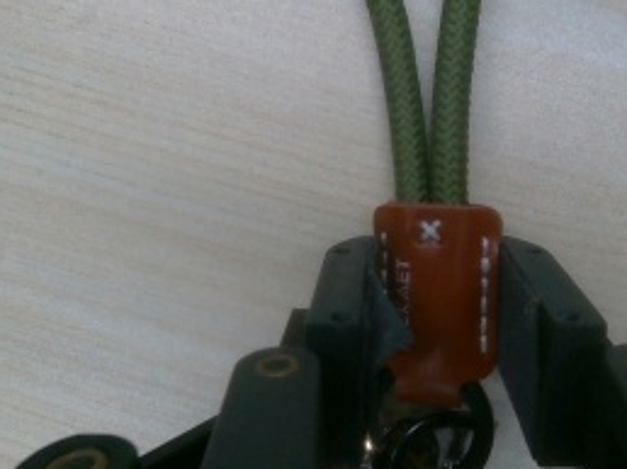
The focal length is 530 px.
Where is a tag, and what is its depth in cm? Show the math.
Pixel: (438, 239)
Edge pixels: (437, 205), (437, 404)
Size in pixels = 404 − 205 = 199 px
Real size ≈ 3.4 cm
Distance = focal length × real size / size in pixels = 530 × 3.4 / 199 = 9.1 cm
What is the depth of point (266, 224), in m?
0.117
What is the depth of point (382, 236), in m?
0.090
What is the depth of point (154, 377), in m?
0.124
